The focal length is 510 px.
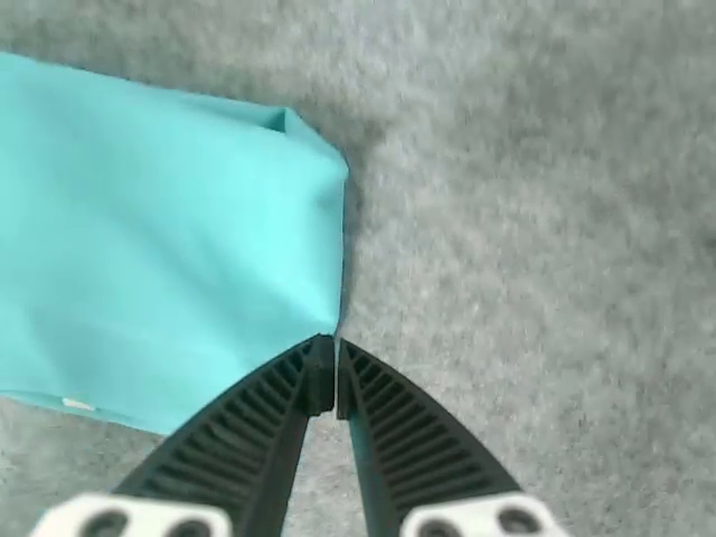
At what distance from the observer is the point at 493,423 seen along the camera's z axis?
0.237m

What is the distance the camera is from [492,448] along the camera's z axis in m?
0.241

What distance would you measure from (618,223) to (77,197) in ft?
0.737

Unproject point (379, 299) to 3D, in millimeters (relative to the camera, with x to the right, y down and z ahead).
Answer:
(11, 15, 223)

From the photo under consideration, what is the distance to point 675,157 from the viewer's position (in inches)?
7.89

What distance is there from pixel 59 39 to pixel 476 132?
0.171 metres

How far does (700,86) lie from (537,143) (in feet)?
0.207

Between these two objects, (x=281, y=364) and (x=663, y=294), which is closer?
(x=281, y=364)

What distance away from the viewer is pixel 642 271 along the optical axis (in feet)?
0.700

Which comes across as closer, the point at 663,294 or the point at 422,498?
the point at 422,498

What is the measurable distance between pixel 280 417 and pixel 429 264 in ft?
0.427

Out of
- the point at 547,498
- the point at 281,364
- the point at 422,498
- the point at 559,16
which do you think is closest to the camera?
the point at 422,498

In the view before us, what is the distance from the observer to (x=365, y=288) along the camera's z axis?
22.2 centimetres

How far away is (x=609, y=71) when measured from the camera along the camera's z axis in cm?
19.3

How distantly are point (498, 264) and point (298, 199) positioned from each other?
0.291 feet

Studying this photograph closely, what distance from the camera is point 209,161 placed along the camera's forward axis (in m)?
0.204

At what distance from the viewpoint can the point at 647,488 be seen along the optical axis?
24.2 cm

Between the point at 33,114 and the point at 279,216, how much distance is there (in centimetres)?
10.8

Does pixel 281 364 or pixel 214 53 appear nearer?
pixel 281 364

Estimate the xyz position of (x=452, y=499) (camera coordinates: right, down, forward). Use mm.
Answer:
(15, 36, 79)

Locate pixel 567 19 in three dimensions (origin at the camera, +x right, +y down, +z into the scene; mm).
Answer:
(79, -91, 189)

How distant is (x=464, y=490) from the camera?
8.1 cm

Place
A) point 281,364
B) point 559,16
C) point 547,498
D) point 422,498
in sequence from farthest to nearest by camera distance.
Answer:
1. point 547,498
2. point 559,16
3. point 281,364
4. point 422,498
